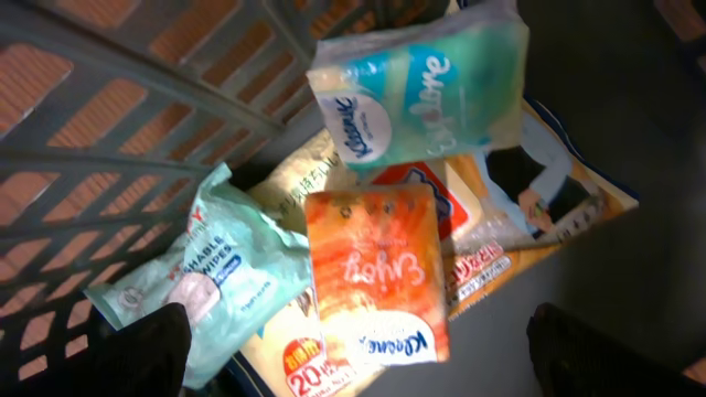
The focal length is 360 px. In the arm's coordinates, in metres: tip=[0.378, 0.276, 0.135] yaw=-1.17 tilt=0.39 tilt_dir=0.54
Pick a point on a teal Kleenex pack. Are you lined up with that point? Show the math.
Teal Kleenex pack: pixel (425, 94)
Going straight down, the gripper lands at: (359, 274)
Error right in the image: about 0.023 m
Error up in the image: about 0.069 m
Image right, in the arm's axes = (cos(yaw), sin(yaw)) = (cos(-1.17), sin(-1.17)) = (0.390, -0.921)
Image up, in the arm's axes = (-sin(yaw), cos(yaw)) = (0.921, 0.390)
Move = error right * image right + error up * image up = 0.023 * (0.390, -0.921) + 0.069 * (0.921, 0.390) = (0.073, 0.006) m
New position = tip + move = (0.378, 0.276) + (0.073, 0.006) = (0.451, 0.282) m
Distance to move = sqrt(0.073^2 + 0.006^2) = 0.073 m
Lined up (within 0.02 m)? 0.073 >= 0.02, so no
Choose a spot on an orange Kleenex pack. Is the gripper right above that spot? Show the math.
Orange Kleenex pack: pixel (375, 270)
Going straight down, the gripper lands at: (359, 274)
Error right in the image: about 0.006 m
Error up in the image: about 0.002 m
Image right, in the arm's axes = (cos(yaw), sin(yaw)) = (cos(-1.17), sin(-1.17)) = (0.390, -0.921)
Image up, in the arm's axes = (-sin(yaw), cos(yaw)) = (0.921, 0.390)
Move = error right * image right + error up * image up = 0.006 * (0.390, -0.921) + 0.002 * (0.921, 0.390) = (0.004, -0.005) m
New position = tip + move = (0.378, 0.276) + (0.004, -0.005) = (0.382, 0.271) m
Distance to move = sqrt(0.004^2 + (-0.005)^2) = 0.006 m
Lined up (within 0.02 m)? 0.006 < 0.02, so yes
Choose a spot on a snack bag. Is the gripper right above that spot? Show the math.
Snack bag: pixel (552, 199)
Going straight down, the gripper lands at: (359, 274)
Error right in the image: about 0.086 m
Error up in the image: about 0.030 m
Image right, in the arm's axes = (cos(yaw), sin(yaw)) = (cos(-1.17), sin(-1.17)) = (0.390, -0.921)
Image up, in the arm's axes = (-sin(yaw), cos(yaw)) = (0.921, 0.390)
Move = error right * image right + error up * image up = 0.086 * (0.390, -0.921) + 0.030 * (0.921, 0.390) = (0.061, -0.068) m
New position = tip + move = (0.378, 0.276) + (0.061, -0.068) = (0.439, 0.208) m
Distance to move = sqrt(0.061^2 + (-0.068)^2) = 0.091 m
Lined up (within 0.02 m)? 0.091 >= 0.02, so no
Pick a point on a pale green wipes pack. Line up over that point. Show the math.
Pale green wipes pack: pixel (204, 275)
Going straight down, the gripper lands at: (359, 274)
Error right in the image: about -0.073 m
Error up in the image: about -0.008 m
Image right, in the arm's axes = (cos(yaw), sin(yaw)) = (cos(-1.17), sin(-1.17)) = (0.390, -0.921)
Image up, in the arm's axes = (-sin(yaw), cos(yaw)) = (0.921, 0.390)
Move = error right * image right + error up * image up = -0.073 * (0.390, -0.921) + (-0.008) * (0.921, 0.390) = (-0.036, 0.064) m
New position = tip + move = (0.378, 0.276) + (-0.036, 0.064) = (0.342, 0.340) m
Distance to move = sqrt((-0.036)^2 + 0.064^2) = 0.073 m
Lined up already (within 0.02 m)? 0.073 >= 0.02, so no
